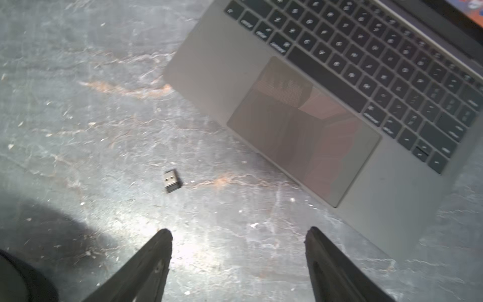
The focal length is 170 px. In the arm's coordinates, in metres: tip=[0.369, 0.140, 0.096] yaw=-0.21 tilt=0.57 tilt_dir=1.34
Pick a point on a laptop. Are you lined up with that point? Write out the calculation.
Laptop: pixel (344, 85)
Going straight down, the gripper lands at: (237, 206)
Gap right in the image: about 0.118 m
Gap up in the image: about 0.123 m
Image right, in the arm's axes = (cos(yaw), sin(yaw)) = (cos(-0.21), sin(-0.21)) = (0.978, -0.208)
Image up, in the arm's axes = (-sin(yaw), cos(yaw)) = (0.208, 0.978)
Move = gap right * image right + gap up * image up = 0.118 * (0.978, -0.208) + 0.123 * (0.208, 0.978) = (0.141, 0.096) m
New position = tip + move = (0.369, 0.140) + (0.141, 0.096) = (0.510, 0.236) m
Length of the move = sqrt(0.141^2 + 0.096^2) = 0.171 m
Lined up (within 0.02 m)? 0.171 >= 0.02, so no
